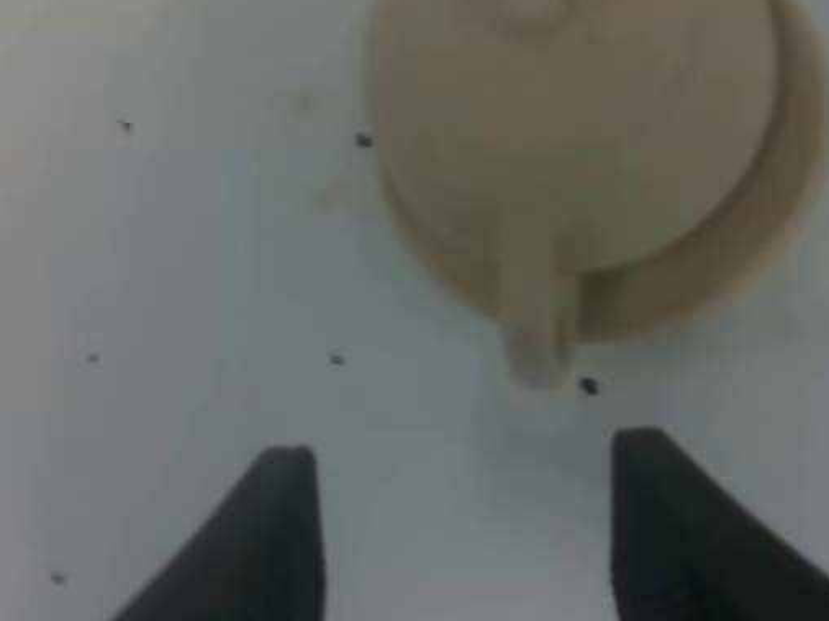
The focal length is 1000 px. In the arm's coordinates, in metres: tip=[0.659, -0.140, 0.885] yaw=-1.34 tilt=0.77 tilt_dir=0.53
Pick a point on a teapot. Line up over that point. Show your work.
Teapot: at (574, 81)
Spot straight below the gripper: (564, 523)
Gap right in the picture: about 0.014 m
Gap up in the picture: about 0.084 m
Picture right, in the arm's axes = (cos(yaw), sin(yaw)) = (cos(-1.34), sin(-1.34)) = (0.229, -0.973)
Picture up, in the arm's axes = (-sin(yaw), cos(yaw)) = (0.973, 0.229)
Move = gap right * picture right + gap up * picture up = 0.014 * (0.229, -0.973) + 0.084 * (0.973, 0.229) = (0.085, 0.006) m
Goal = tip + move = (0.659, -0.140) + (0.085, 0.006) = (0.744, -0.134) m
Length of the move = sqrt(0.085^2 + 0.006^2) = 0.085 m
Lined up to begin with (within 0.02 m)? 0.085 >= 0.02, so no
